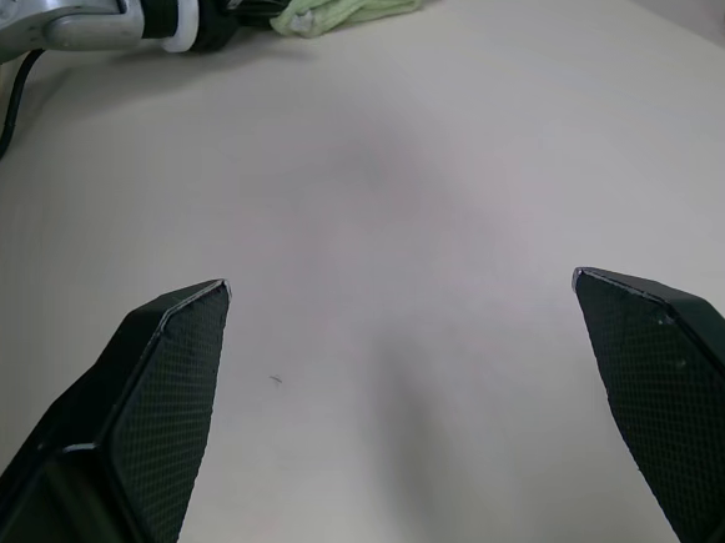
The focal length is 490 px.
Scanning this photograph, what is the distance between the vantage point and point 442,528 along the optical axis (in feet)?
0.55

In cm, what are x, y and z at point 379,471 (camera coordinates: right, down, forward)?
(0.6, 7.2, 18.0)

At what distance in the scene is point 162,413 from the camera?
0.223ft

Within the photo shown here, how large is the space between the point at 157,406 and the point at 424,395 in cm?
14.6

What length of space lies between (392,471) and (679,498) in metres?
0.12

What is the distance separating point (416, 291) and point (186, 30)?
0.25m

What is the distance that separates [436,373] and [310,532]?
0.252 feet

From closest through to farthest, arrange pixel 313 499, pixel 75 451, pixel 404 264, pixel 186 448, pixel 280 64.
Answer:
pixel 75 451, pixel 186 448, pixel 313 499, pixel 404 264, pixel 280 64

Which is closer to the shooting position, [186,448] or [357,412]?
[186,448]

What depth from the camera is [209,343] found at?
0.09 m

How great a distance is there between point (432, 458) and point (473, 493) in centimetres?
1.8

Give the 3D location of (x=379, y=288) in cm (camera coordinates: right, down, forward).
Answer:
(0.8, 0.8, 23.5)

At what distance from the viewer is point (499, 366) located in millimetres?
203

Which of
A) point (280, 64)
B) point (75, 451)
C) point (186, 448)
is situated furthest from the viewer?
point (280, 64)

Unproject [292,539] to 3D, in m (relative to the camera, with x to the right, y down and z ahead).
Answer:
(-0.023, 0.088, 0.163)

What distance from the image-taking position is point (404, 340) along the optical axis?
0.709 ft

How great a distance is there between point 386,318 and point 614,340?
0.14m

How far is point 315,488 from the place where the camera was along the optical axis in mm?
175

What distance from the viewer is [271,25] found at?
1.315 ft

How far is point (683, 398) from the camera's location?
0.07 metres

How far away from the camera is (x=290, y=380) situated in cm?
20.3

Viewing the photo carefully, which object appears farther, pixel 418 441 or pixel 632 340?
pixel 418 441
